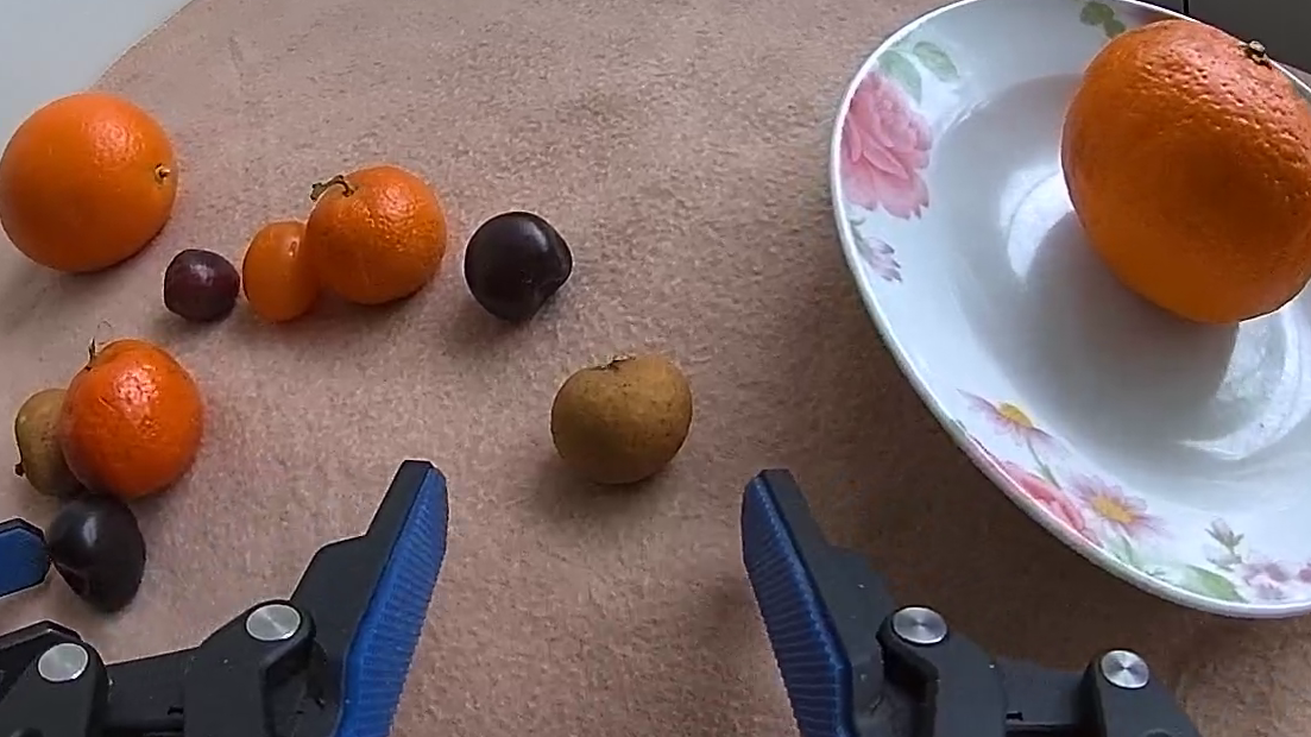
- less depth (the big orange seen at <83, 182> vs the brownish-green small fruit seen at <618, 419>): brownish-green small fruit
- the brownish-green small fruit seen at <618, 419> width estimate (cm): 2.7
